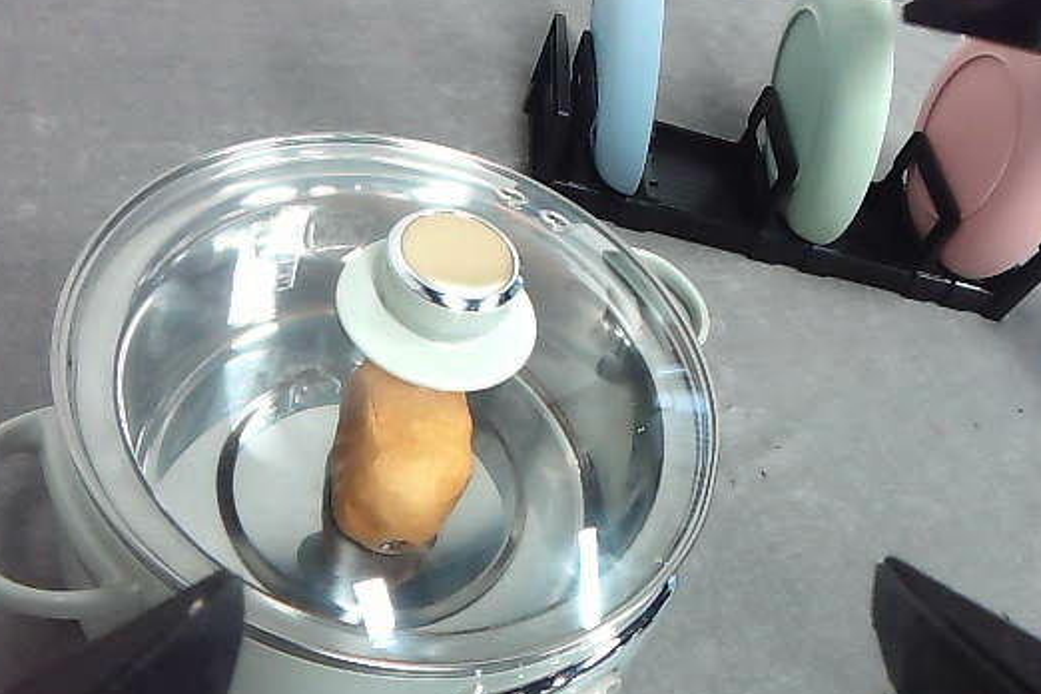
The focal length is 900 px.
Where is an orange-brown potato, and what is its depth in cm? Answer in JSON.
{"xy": [401, 459], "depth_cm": 35.4}
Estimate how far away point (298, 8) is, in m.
0.695
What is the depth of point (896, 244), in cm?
73.0
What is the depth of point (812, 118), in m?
0.620
